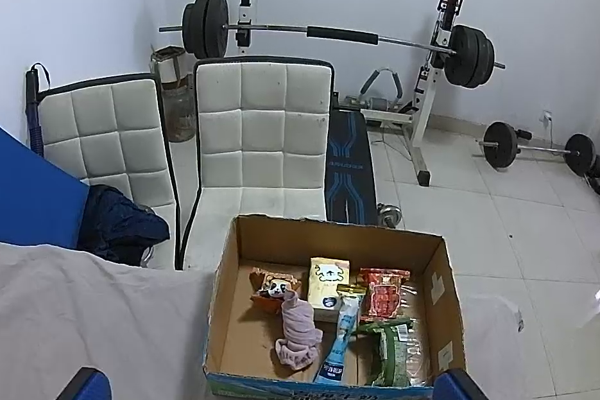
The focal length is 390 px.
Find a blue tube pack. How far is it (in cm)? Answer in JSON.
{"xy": [341, 352], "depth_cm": 50.9}
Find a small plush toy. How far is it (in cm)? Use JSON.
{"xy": [277, 291], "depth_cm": 54.5}
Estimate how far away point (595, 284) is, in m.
1.457
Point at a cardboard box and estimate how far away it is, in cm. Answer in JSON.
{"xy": [444, 294], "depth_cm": 52.8}
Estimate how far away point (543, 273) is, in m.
1.489
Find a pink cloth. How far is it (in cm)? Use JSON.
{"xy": [300, 339], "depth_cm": 51.4}
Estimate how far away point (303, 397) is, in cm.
46.1
